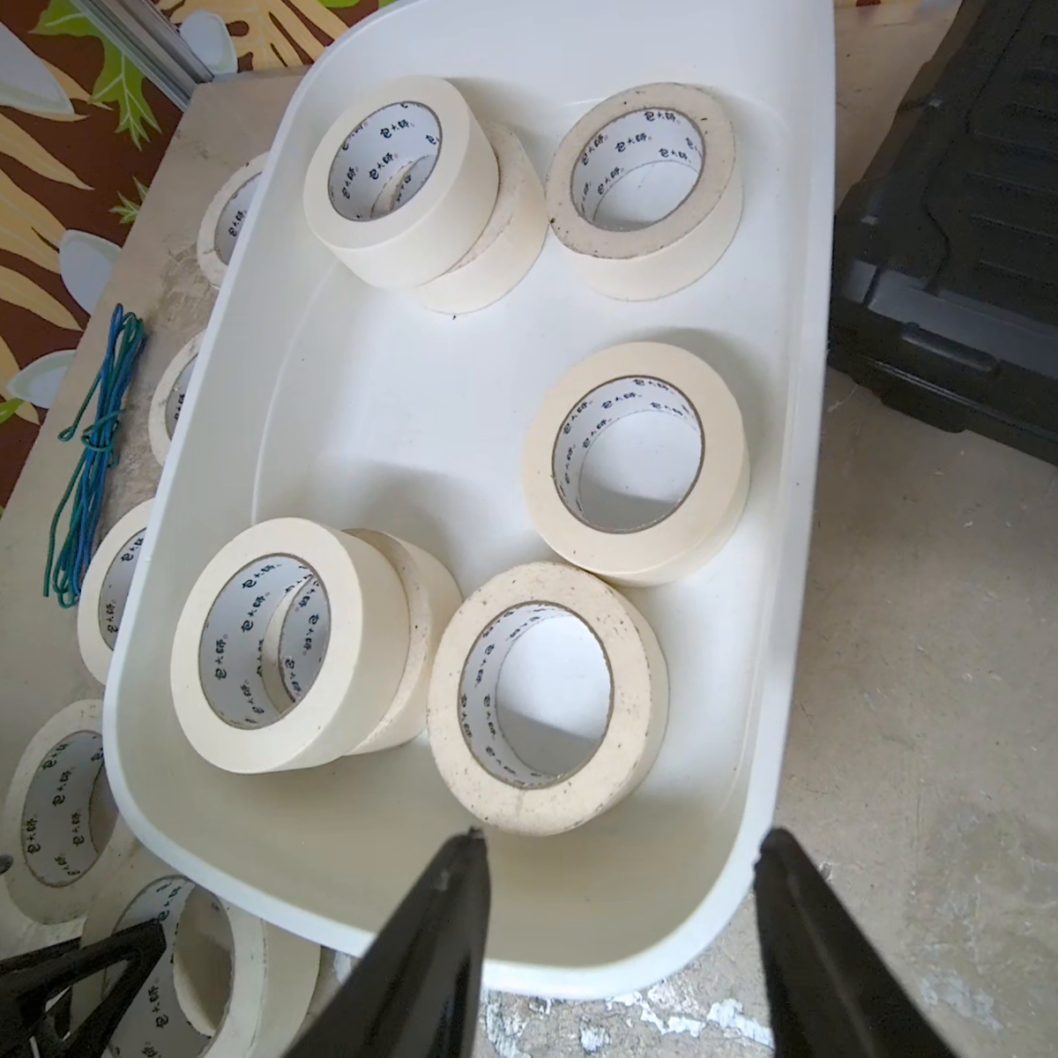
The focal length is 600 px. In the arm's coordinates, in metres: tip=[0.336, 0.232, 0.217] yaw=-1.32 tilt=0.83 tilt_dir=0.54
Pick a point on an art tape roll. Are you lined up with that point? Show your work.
Art tape roll: pixel (644, 178)
Spot straight below the gripper: (736, 788)
Error right in the image ≈ -0.043 m
Error up in the image ≈ 0.340 m
Image right, in the arm's axes = (cos(yaw), sin(yaw)) = (cos(-1.32), sin(-1.32)) = (0.248, -0.969)
Image up, in the arm's axes = (-sin(yaw), cos(yaw)) = (0.969, 0.248)
Move = error right × image right + error up × image up = -0.043 × (0.248, -0.969) + 0.340 × (0.969, 0.248) = (0.319, 0.126) m
Target = tip + move = (0.336, 0.232) + (0.319, 0.126) = (0.655, 0.358) m
Distance to move = √(0.319² + 0.126²) = 0.343 m
Lined up (within 0.02 m)? 0.343 ≥ 0.02, so no
